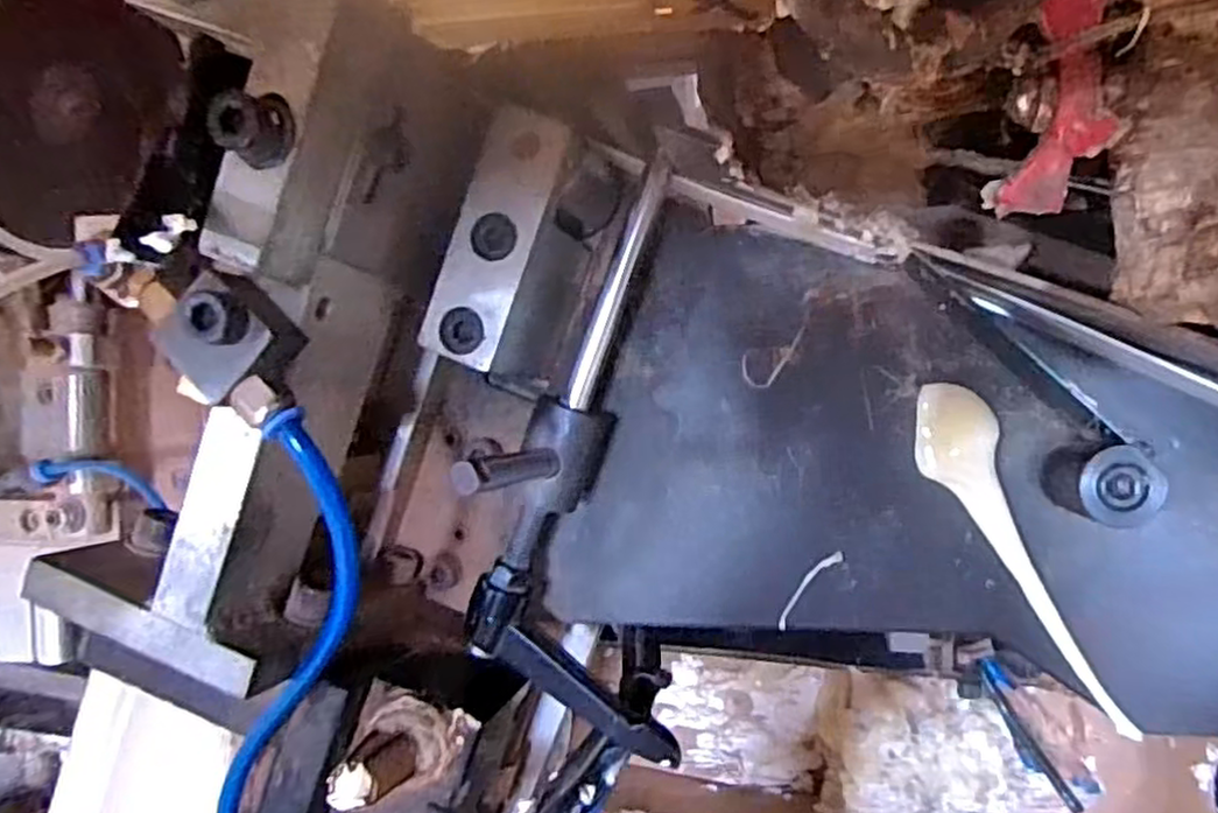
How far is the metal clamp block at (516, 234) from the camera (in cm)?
27.6
